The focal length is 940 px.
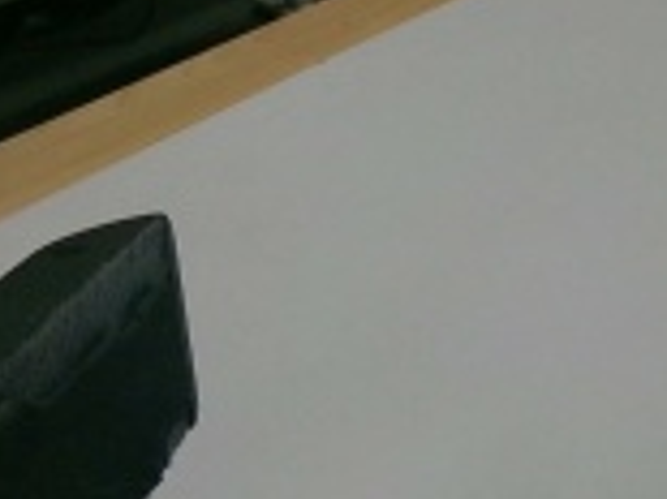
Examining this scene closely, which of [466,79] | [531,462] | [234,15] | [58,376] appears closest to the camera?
[58,376]

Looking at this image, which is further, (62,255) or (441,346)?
(441,346)

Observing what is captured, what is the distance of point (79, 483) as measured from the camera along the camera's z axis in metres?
0.080

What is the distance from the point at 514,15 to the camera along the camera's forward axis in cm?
50.9

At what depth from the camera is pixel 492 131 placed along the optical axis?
0.422 metres

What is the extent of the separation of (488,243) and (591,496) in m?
0.126

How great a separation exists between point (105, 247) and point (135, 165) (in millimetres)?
365

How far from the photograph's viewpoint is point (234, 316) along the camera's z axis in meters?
0.356

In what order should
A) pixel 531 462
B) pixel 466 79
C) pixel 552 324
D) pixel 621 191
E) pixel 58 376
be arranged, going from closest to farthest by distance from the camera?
pixel 58 376 < pixel 531 462 < pixel 552 324 < pixel 621 191 < pixel 466 79

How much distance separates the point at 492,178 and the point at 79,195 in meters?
0.180

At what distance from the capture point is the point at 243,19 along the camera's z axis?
83.16 inches

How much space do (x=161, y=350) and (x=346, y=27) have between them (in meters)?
0.494

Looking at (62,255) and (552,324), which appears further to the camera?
(552,324)

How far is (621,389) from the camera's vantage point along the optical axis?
291mm

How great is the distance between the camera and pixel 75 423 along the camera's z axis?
0.081 metres

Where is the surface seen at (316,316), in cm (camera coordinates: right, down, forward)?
(-0.5, 2.4, 34.8)

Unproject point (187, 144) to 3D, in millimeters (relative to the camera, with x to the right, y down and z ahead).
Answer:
(-64, -48, 457)

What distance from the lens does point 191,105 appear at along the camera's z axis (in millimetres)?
524

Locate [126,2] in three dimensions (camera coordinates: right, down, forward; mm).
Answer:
(-453, -563, 2294)

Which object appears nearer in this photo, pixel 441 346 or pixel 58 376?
pixel 58 376

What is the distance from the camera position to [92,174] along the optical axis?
0.486 metres

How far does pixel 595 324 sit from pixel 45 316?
26.3 centimetres

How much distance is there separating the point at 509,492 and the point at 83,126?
13.36 inches
